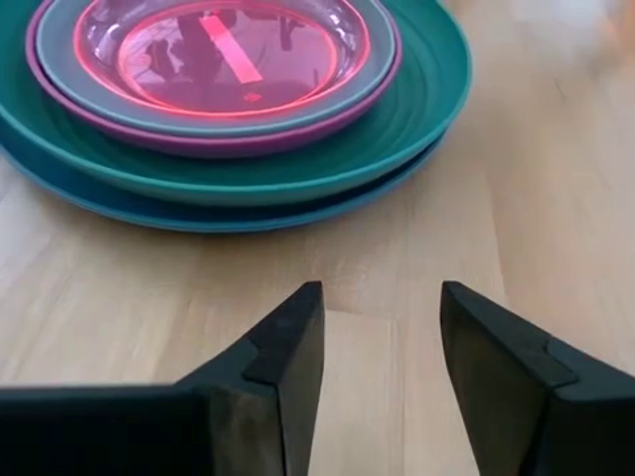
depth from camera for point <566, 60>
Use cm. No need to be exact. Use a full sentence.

In this image, the depth of point <566, 60> is roughly 32 cm.

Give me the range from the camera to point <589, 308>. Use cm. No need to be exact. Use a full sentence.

Point <589, 308> is at a depth of 19 cm.

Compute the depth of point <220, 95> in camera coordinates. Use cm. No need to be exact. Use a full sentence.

The distance from the camera to point <220, 95> is 22 cm.

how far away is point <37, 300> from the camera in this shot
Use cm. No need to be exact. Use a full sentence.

Point <37, 300> appears at a camera distance of 17 cm.

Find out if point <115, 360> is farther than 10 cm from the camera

yep

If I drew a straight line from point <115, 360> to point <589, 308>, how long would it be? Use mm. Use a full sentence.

A straight line from point <115, 360> to point <589, 308> would be 200 mm long.

